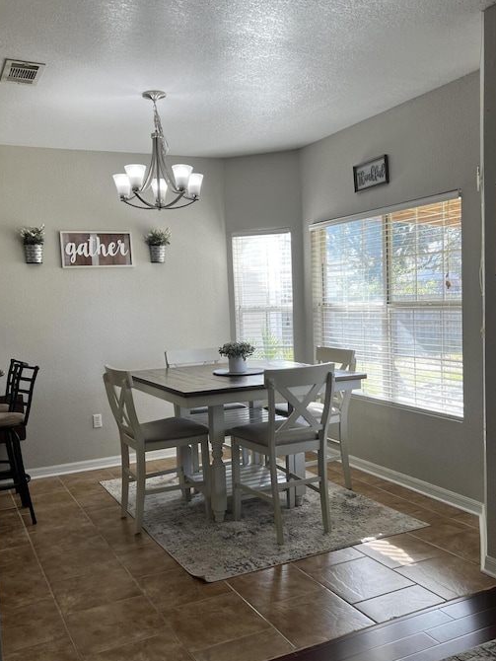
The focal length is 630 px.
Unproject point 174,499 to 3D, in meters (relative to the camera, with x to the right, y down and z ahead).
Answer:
(-0.49, 1.12, 4.12)

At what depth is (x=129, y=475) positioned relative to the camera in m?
3.78

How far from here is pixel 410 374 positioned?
13.8 ft

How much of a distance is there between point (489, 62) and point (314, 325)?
271 cm

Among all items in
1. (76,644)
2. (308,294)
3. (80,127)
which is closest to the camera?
(76,644)

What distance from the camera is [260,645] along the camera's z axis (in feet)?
7.70

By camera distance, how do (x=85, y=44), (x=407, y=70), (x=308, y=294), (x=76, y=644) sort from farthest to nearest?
(x=308, y=294) > (x=407, y=70) > (x=85, y=44) > (x=76, y=644)

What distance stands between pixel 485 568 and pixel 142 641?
5.19ft

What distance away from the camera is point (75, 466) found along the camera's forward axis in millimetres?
4924

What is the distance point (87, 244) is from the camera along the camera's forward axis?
4960mm

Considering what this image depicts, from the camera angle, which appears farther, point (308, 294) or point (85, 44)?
point (308, 294)

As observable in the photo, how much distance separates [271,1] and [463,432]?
2.54 metres

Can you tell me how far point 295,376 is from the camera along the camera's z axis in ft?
10.8

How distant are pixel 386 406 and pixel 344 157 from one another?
186 cm

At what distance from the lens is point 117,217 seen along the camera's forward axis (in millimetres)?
5080

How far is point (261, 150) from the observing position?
524 centimetres

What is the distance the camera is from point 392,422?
4.35 meters

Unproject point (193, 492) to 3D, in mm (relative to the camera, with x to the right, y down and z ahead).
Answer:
(-367, 1098, 4227)

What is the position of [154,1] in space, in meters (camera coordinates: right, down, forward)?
(-0.38, -1.33, 2.60)

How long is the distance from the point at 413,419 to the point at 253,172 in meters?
2.52

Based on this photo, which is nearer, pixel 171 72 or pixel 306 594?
pixel 306 594

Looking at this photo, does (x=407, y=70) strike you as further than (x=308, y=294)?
No

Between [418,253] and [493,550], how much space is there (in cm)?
194
